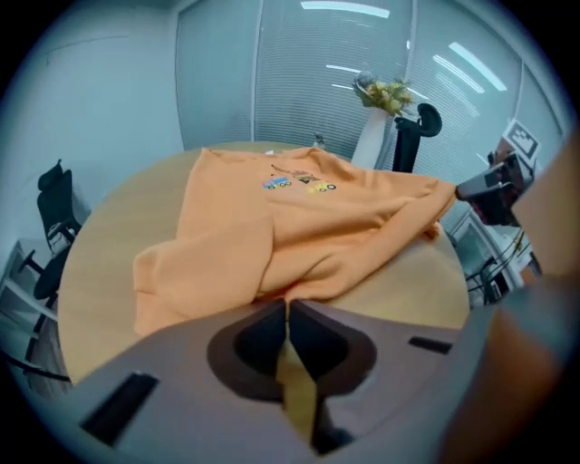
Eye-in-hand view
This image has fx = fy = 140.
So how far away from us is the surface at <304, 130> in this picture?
Around 93.8 cm
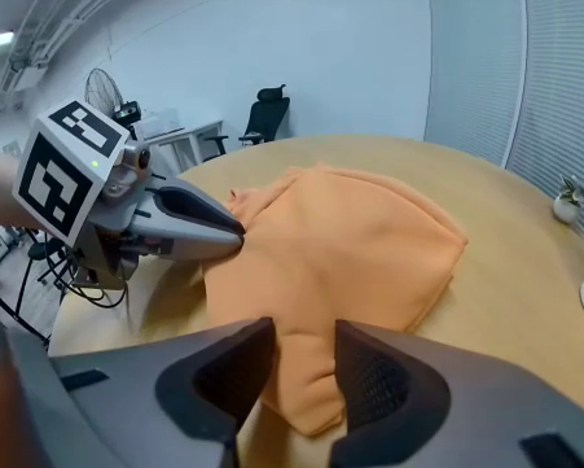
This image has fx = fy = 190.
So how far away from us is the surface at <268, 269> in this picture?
Around 14.4 cm
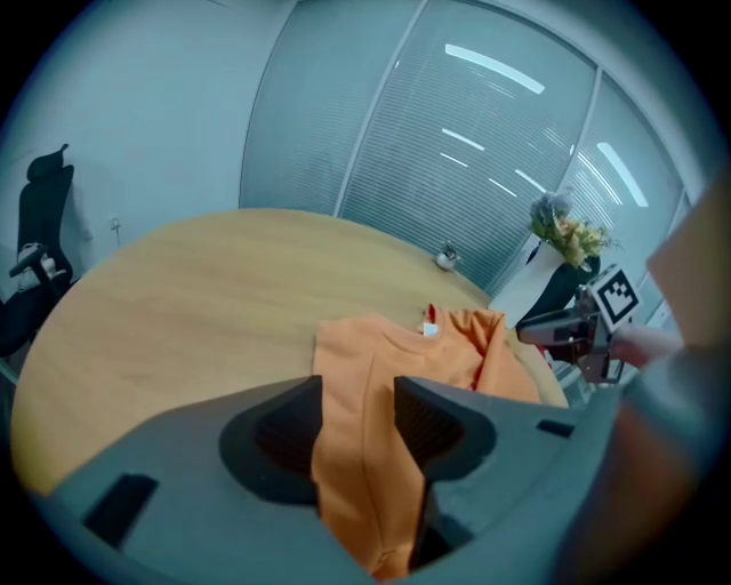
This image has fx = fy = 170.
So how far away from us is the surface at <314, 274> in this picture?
Around 26.8 cm
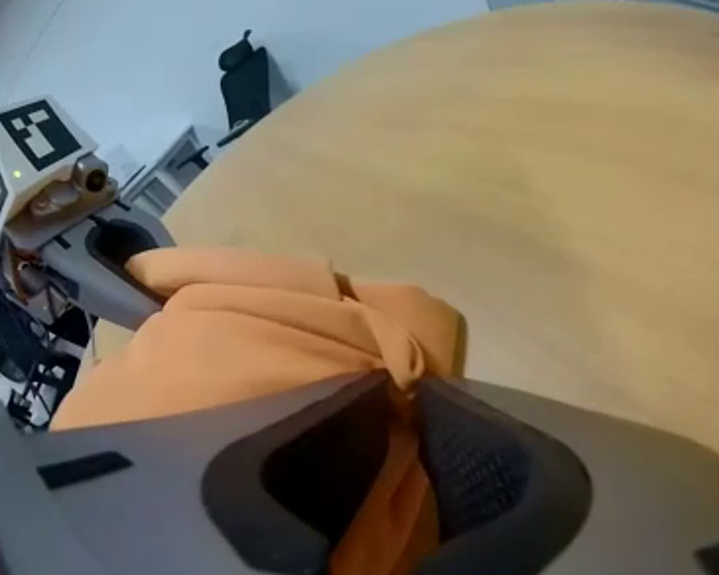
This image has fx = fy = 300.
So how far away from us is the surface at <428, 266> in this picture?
Around 16.0 cm
